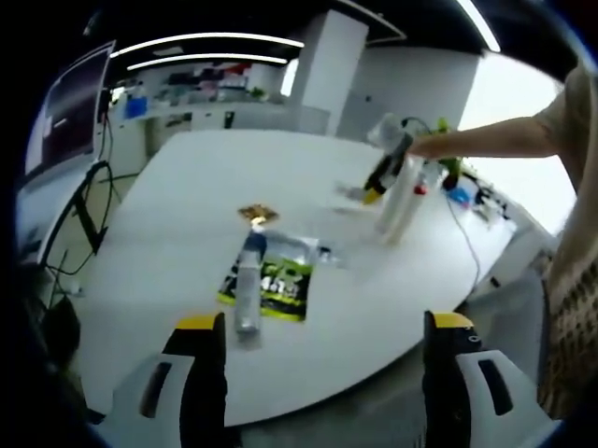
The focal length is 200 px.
How distant is the spot at pixel column 446, row 338 from the spot at pixel column 308, row 177 (inches)? 21.5 inches or so.
How much distance separates the camera from the spot at pixel column 375, row 238 (inches)? Estimated at 15.9 inches.
Which one is closer to the lens, the spot at pixel column 308, row 177 or the green sachet at column 281, row 285, in this image? I'd say the green sachet at column 281, row 285.
